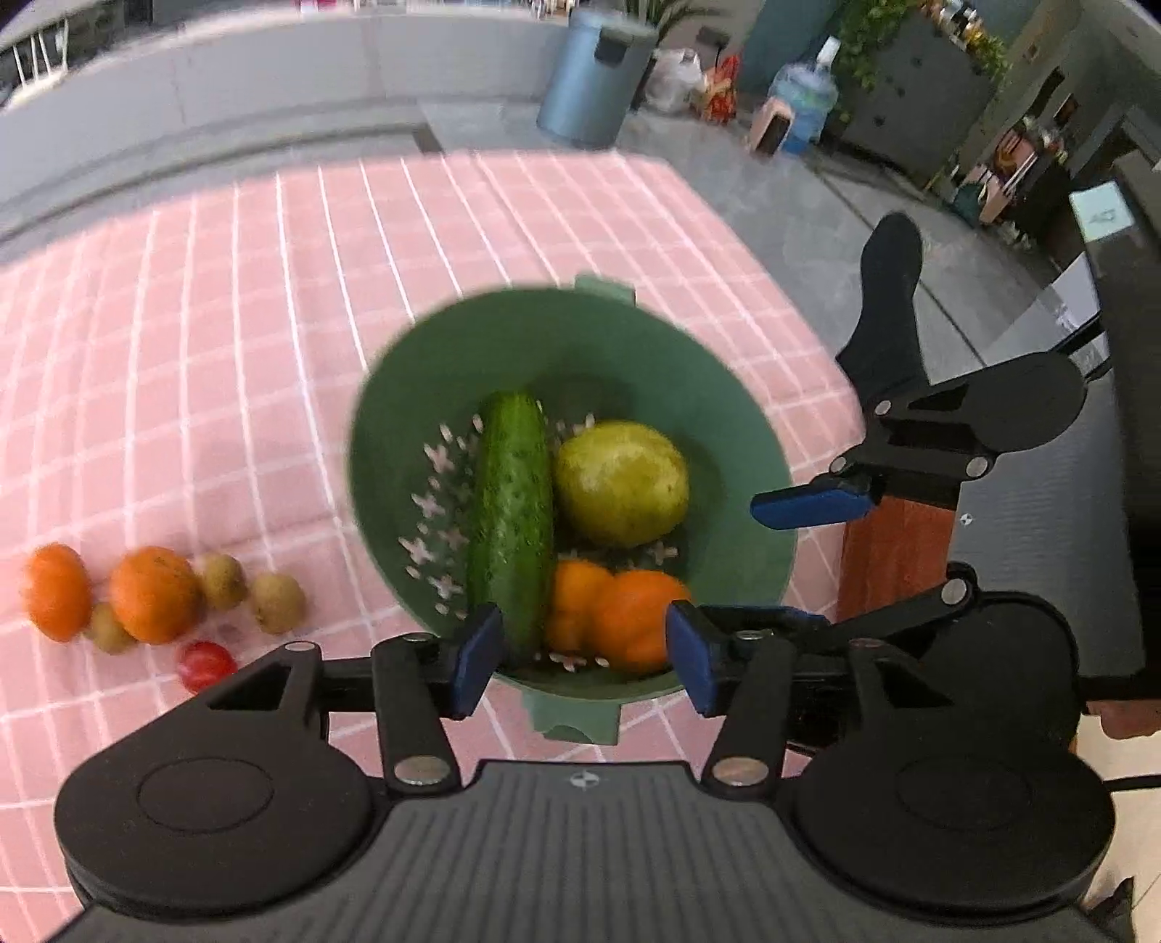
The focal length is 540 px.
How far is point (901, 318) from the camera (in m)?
0.409
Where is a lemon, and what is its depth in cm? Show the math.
Position in the image: (622, 479)
Edge pixels: (611, 421), (633, 546)
Size in pixels = √((633 − 611)² + (546 − 421)²) = 127 px
Actual size ≈ 6.0 cm
Depth = focal length × actual size ÷ size in pixels = 540 × 6.0 ÷ 127 = 25.5 cm
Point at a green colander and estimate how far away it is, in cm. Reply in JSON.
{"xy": [599, 358], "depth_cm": 28.5}
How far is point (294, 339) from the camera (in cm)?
29.2
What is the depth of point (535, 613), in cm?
20.5
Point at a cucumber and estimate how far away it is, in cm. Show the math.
Position in the image: (509, 545)
Edge pixels: (472, 526), (552, 530)
Size in pixels = √((552 − 472)² + (530 − 526)²) = 80 px
Actual size ≈ 3.4 cm
Depth = focal length × actual size ÷ size in pixels = 540 × 3.4 ÷ 80 = 22.9 cm
